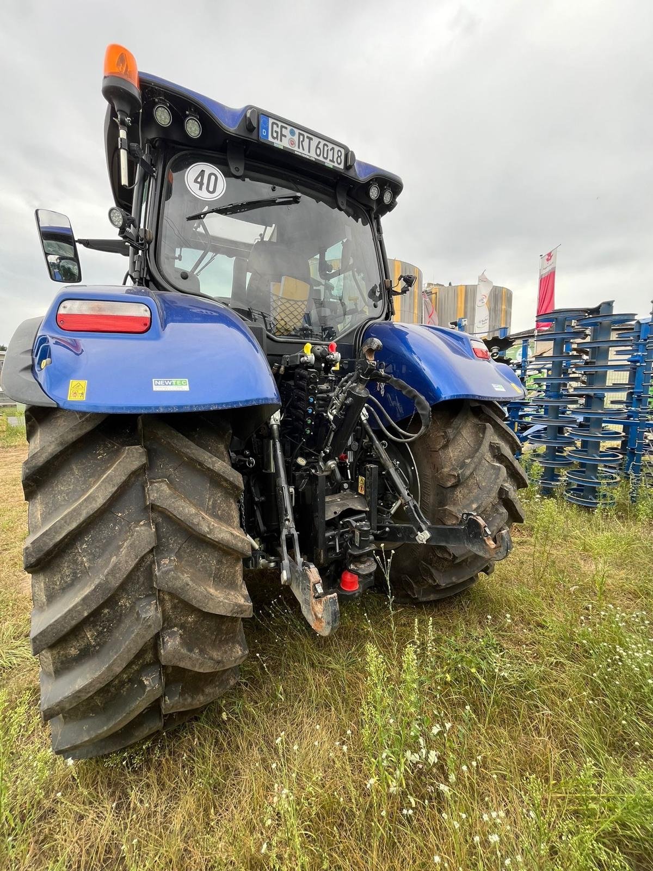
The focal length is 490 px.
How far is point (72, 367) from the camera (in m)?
1.669
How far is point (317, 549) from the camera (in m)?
2.299
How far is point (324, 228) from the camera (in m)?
2.968
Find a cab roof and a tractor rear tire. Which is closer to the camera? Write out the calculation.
Cab roof: pixel (247, 143), depth ≈ 262.5 cm
Tractor rear tire: pixel (133, 571), depth ≈ 167.4 cm
Comparison: 167.4 < 262.5
Answer: tractor rear tire
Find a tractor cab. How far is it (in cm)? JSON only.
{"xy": [246, 208], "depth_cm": 268.1}
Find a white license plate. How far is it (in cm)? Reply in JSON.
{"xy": [300, 141], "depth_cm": 262.0}
